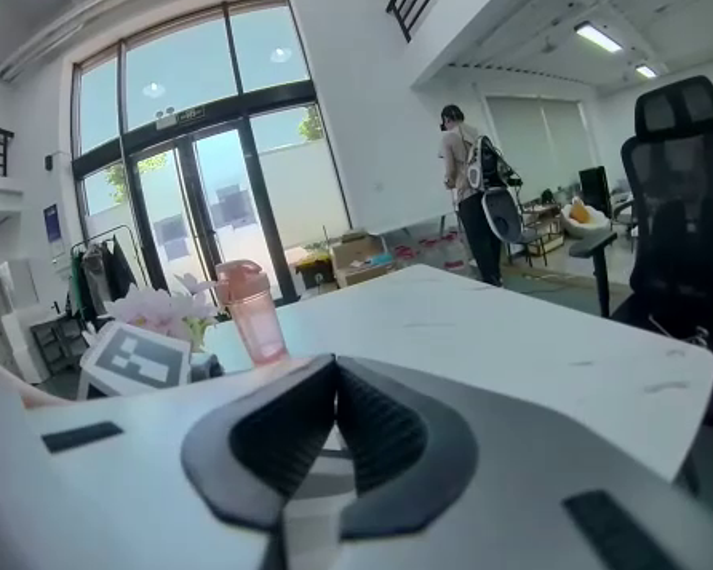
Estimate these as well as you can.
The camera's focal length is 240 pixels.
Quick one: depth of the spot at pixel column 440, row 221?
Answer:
239.2 centimeters
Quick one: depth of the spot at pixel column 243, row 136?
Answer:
228.5 centimeters
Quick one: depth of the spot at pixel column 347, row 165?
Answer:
238.8 centimeters
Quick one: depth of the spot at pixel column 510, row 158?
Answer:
290.9 centimeters
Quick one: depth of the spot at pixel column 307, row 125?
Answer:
243.8 centimeters
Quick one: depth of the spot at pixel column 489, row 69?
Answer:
236.8 centimeters
